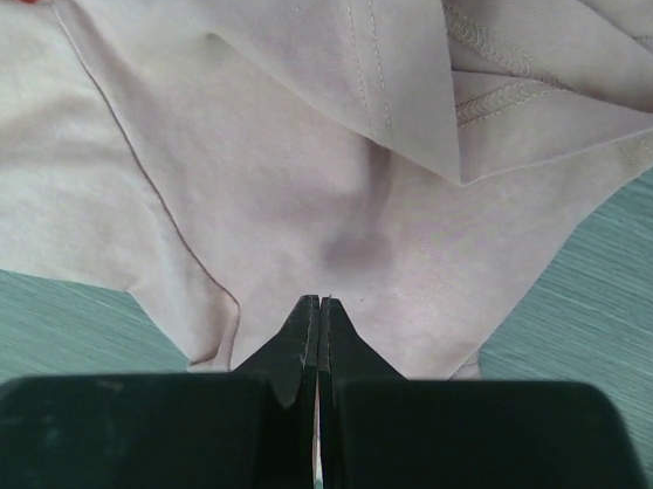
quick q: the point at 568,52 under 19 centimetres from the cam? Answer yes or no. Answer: yes
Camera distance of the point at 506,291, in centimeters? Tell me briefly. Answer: 18.2 centimetres from the camera.
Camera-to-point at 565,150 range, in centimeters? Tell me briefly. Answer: 14.9 centimetres.
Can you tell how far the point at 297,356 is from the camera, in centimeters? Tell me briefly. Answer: Approximately 9.1 centimetres.
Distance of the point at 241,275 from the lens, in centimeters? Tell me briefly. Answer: Depth: 19.3 centimetres.
